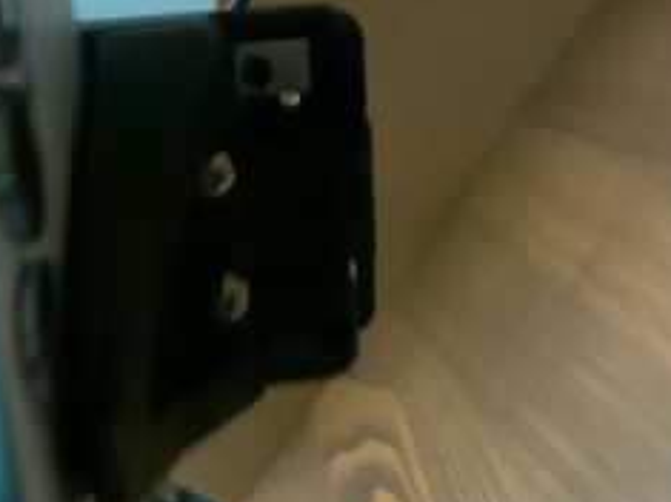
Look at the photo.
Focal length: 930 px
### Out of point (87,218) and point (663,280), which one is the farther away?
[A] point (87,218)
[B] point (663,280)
B

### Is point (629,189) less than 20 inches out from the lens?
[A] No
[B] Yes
A

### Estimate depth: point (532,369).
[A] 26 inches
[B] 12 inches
A

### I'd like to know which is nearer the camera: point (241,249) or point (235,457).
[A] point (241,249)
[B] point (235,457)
A

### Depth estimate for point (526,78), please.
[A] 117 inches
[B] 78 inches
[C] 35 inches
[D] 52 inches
C

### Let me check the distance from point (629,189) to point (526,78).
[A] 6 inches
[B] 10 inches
B

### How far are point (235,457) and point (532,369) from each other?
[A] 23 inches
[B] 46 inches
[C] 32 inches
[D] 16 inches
D

